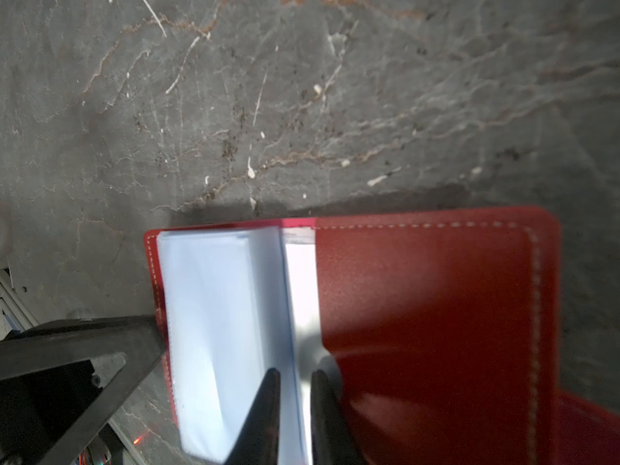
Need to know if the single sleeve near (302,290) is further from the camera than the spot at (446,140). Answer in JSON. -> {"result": true}
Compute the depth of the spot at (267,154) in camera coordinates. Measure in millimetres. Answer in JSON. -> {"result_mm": 104}
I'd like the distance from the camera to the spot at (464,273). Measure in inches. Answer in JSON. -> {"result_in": 2.8}
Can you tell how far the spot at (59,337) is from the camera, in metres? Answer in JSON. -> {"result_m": 0.107}
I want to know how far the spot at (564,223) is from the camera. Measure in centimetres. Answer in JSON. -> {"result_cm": 6.5}
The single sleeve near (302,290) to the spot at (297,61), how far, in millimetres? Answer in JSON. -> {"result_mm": 77}
